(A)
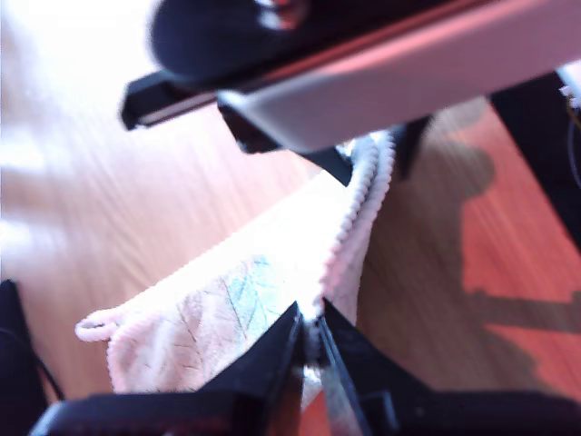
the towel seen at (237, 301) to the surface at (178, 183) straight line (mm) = 100
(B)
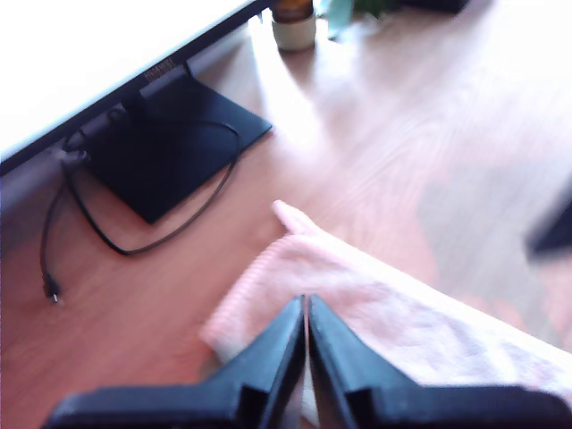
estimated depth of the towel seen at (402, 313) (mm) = 324
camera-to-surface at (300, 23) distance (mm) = 534
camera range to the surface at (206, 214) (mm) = 410
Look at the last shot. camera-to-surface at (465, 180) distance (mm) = 398
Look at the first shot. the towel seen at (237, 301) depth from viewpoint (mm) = 265
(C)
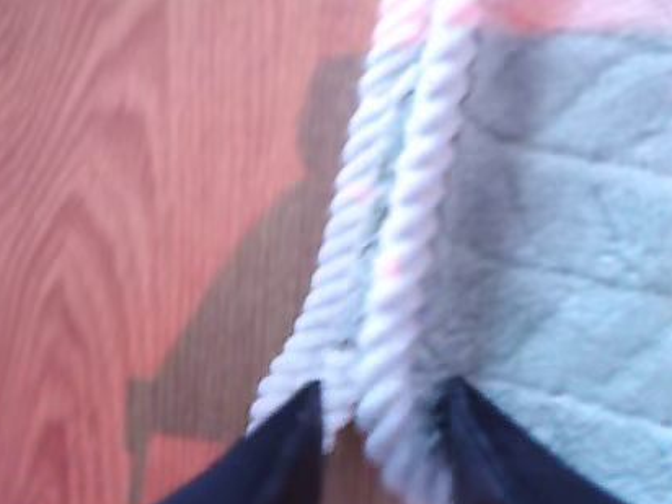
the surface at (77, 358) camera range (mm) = 208
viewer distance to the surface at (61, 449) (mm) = 211
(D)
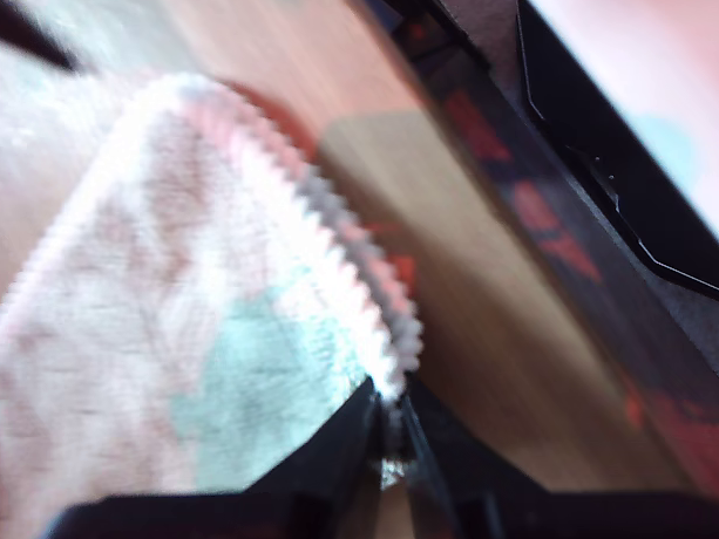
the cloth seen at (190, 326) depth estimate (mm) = 163
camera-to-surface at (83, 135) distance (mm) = 193
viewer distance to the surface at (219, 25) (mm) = 160
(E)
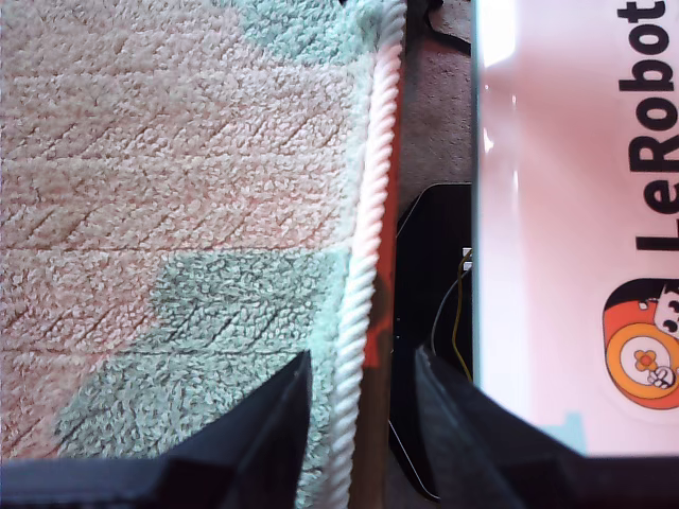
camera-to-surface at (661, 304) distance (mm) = 173
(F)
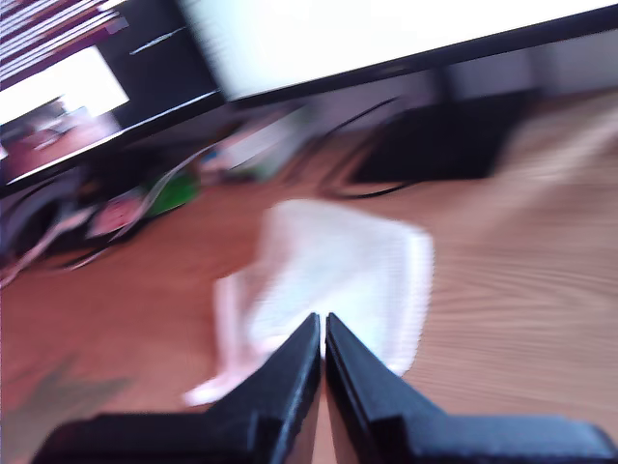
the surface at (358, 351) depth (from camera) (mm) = 103
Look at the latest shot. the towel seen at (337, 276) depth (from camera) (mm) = 354
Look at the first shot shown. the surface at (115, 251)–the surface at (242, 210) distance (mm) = 132
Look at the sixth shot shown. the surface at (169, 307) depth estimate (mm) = 485
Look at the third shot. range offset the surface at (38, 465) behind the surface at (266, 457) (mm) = 113
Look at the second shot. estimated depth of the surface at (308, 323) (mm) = 115
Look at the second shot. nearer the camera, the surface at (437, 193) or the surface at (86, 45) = surface at (86, 45)
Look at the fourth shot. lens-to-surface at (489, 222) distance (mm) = 132
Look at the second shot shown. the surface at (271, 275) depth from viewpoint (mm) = 359
